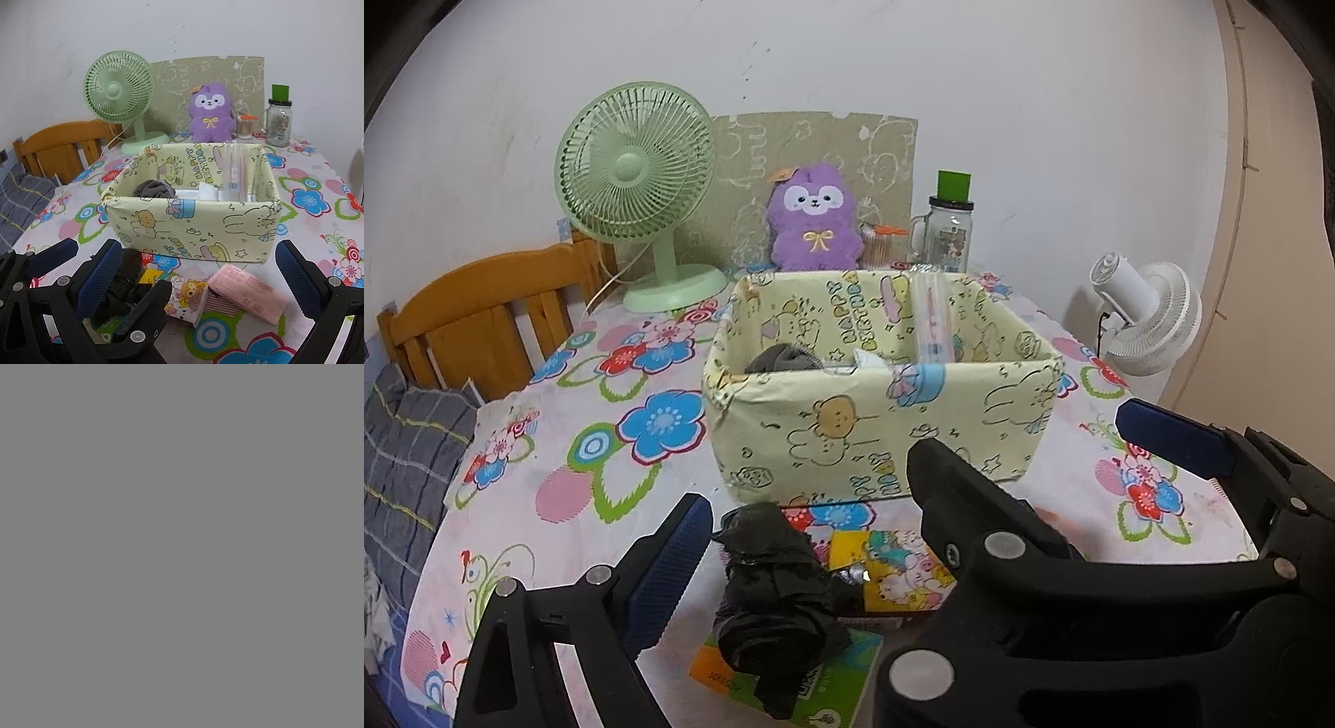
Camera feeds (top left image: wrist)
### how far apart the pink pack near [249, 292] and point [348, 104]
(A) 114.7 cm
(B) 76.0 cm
(B) 76.0 cm

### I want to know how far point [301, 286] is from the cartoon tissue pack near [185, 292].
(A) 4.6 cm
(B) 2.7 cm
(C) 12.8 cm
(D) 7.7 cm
(C) 12.8 cm

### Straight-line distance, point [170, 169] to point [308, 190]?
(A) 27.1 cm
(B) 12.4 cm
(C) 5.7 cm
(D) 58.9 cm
(A) 27.1 cm

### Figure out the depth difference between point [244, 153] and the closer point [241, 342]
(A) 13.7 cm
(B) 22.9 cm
(A) 13.7 cm

